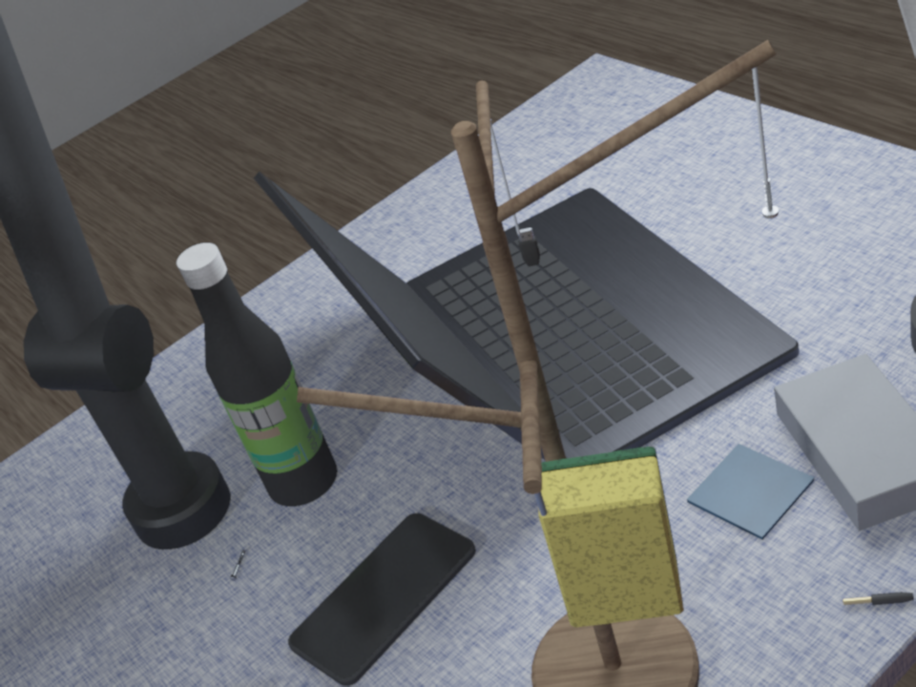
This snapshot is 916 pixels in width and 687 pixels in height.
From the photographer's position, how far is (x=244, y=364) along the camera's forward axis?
914 millimetres

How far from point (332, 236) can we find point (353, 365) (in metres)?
0.135

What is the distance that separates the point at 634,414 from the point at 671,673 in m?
0.236

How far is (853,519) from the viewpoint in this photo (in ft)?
2.814

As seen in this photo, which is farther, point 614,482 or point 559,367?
point 559,367

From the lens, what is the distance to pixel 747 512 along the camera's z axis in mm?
887

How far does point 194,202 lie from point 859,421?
2.314m

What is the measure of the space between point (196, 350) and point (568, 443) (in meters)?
0.407

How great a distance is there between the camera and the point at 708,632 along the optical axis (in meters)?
0.826

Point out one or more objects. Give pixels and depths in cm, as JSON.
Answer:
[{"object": "plug", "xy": [882, 598], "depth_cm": 80.6}, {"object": "laptop", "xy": [588, 315], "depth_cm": 107.4}]

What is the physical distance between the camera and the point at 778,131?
1232 millimetres

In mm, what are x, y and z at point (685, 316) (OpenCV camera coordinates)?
(188, -22, 1044)

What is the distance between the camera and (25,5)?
3.182 metres

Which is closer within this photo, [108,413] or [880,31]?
[108,413]

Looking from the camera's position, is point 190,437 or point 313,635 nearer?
point 313,635

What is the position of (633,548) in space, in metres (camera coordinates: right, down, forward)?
(0.083, 0.097, 0.599)

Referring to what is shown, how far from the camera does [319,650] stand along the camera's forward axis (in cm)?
88.2

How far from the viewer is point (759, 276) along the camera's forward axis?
107.8cm
